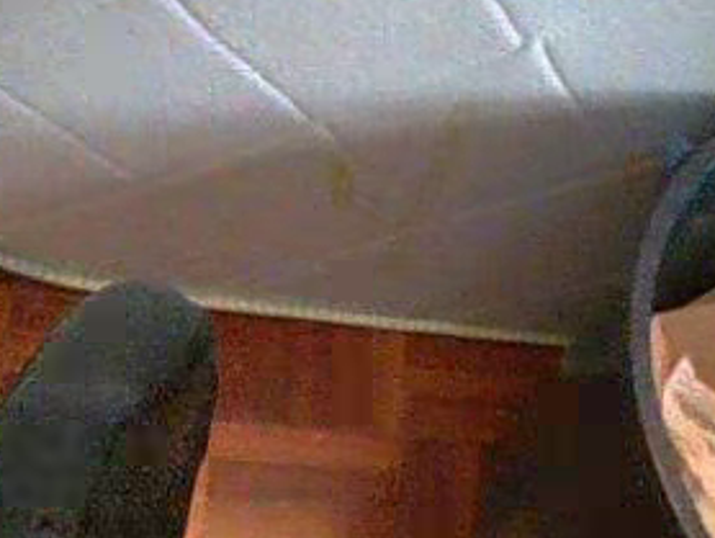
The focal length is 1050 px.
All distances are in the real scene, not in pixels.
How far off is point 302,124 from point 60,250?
19.0cm

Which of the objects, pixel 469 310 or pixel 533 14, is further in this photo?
pixel 469 310

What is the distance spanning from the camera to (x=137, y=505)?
7.6 centimetres

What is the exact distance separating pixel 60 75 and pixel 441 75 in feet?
0.544

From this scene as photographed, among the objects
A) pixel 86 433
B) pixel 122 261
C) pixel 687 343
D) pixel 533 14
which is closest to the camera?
pixel 86 433

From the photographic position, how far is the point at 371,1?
41.9 centimetres

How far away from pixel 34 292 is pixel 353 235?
8.11 inches

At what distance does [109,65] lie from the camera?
0.460 meters

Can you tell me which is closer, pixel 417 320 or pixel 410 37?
pixel 410 37

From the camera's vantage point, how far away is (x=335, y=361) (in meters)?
0.661

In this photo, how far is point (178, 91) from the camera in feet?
1.553

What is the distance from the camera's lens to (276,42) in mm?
442

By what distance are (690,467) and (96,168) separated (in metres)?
0.328

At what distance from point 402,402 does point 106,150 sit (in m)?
0.252

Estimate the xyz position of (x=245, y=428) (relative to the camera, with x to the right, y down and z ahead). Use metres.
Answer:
(-0.068, 0.097, 0.634)

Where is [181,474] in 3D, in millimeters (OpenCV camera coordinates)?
(-15, 17, 88)

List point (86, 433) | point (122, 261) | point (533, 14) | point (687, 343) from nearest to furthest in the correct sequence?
1. point (86, 433)
2. point (533, 14)
3. point (687, 343)
4. point (122, 261)

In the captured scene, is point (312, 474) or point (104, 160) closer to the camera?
point (104, 160)

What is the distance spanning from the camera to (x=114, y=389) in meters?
0.078

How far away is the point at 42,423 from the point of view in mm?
73

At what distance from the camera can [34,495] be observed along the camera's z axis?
67 millimetres

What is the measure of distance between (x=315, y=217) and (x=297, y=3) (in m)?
0.159

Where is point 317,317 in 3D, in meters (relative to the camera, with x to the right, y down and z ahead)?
(-0.026, 0.032, 0.670)
